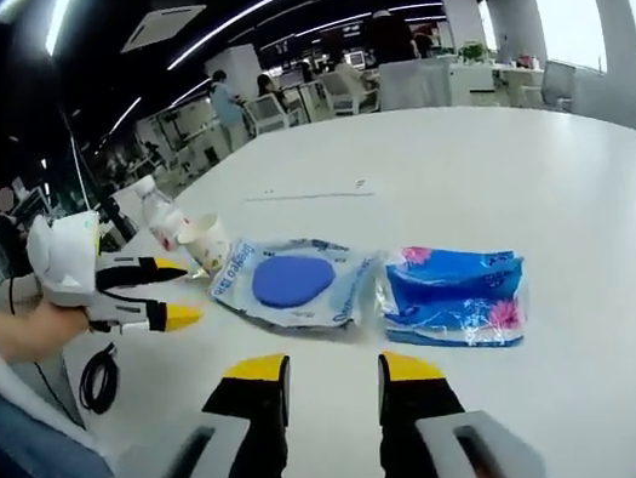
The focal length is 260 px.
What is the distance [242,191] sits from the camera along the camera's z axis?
2.015ft

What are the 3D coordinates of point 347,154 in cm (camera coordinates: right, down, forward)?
(6.8, -20.1, 58.4)

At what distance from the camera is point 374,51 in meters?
1.83

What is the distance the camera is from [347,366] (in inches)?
7.89

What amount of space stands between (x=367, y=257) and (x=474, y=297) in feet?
0.42

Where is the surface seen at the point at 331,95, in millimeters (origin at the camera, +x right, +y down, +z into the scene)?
(141, -1666, 2633)

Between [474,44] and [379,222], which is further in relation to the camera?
[474,44]

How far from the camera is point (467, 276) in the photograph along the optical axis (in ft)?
0.64

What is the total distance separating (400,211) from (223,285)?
26.4 cm

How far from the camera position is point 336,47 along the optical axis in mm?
2626

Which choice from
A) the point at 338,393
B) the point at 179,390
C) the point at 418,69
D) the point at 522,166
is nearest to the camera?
the point at 338,393

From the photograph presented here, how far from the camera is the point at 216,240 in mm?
317

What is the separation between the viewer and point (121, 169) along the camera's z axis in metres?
4.13

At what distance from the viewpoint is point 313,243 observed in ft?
1.10

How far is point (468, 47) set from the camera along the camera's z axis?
2146mm

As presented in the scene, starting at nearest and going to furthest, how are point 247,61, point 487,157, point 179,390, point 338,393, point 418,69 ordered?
point 338,393 < point 179,390 < point 487,157 < point 418,69 < point 247,61

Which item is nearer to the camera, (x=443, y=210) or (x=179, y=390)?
(x=179, y=390)

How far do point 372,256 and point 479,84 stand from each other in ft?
16.97

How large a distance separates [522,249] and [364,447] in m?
0.26

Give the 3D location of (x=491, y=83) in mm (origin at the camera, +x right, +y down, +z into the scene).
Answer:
(3274, -3011, 3369)

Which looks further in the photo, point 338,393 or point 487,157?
point 487,157

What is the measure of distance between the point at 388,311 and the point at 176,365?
25.5 centimetres

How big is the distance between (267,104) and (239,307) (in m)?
3.02
